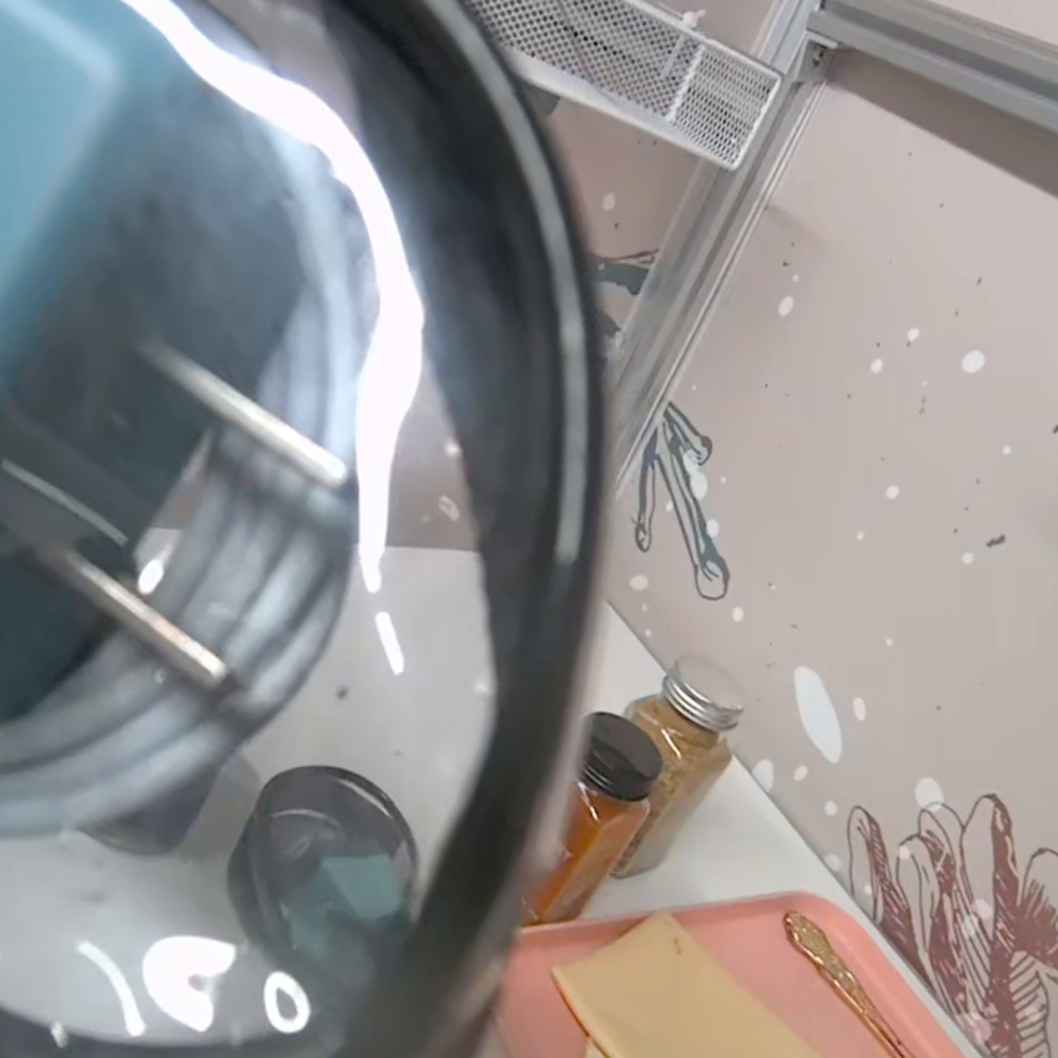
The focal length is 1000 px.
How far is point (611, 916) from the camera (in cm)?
51.1
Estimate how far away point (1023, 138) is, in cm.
58.9
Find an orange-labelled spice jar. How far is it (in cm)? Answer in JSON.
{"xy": [619, 749], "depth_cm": 46.2}
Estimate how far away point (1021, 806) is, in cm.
59.1
